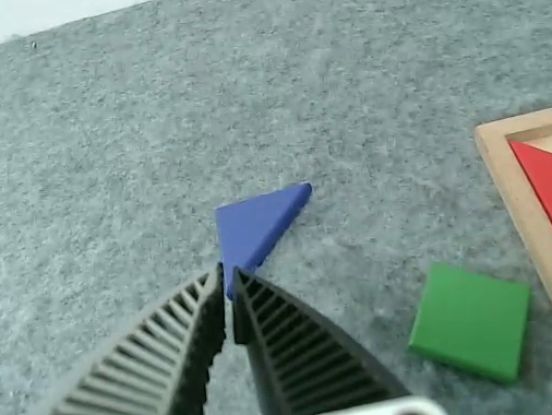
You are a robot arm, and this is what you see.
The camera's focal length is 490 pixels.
Does the camera see the carpet at (90, 151) at a greater distance than the wooden tray at (536, 211)?
a: Yes
b: No
a: Yes
I need to know if the green square at (470, 321) is closer than 23 centimeters to the camera.
a: Yes
b: No
a: Yes
Which is nearer to the camera, would you say: the spot at (59, 131) or the spot at (476, 206)?
a: the spot at (476, 206)
b: the spot at (59, 131)
a: the spot at (476, 206)
Estimate the camera's range to the spot at (266, 347).
a: 1.2 centimeters
b: 10.0 centimeters
c: 4.9 centimeters
d: 2.4 centimeters
b: 10.0 centimeters
Looking at this photo, what's the depth of the spot at (51, 270)?
a: 10.9 centimeters
b: 23.4 centimeters
c: 5.0 centimeters
b: 23.4 centimeters
how far the carpet at (90, 151) from the green square at (470, 321)
a: 21.0 centimeters
b: 44.2 centimeters
c: 93.0 centimeters
a: 21.0 centimeters
